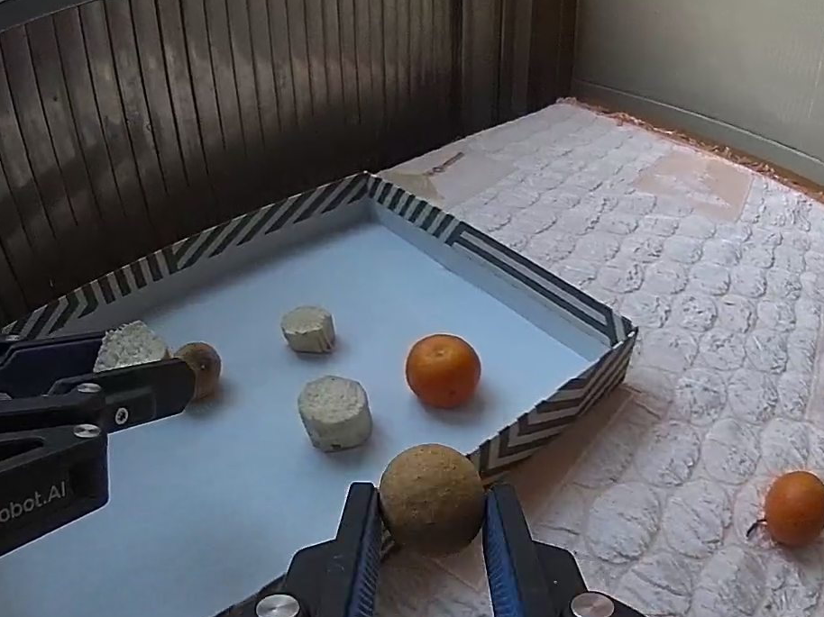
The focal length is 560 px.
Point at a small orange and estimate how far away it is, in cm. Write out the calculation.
Pixel: (444, 369)
Edge pixels: (405, 370), (480, 370)
Size in pixels = 480 − 405 = 75 px
Actual size ≈ 3.3 cm
Depth = focal length × actual size ÷ size in pixels = 560 × 3.3 ÷ 75 = 24.6 cm
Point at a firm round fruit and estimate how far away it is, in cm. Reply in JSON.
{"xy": [794, 512], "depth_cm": 18.6}
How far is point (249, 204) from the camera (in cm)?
51.1
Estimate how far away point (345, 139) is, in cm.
57.1
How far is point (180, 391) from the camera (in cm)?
17.0
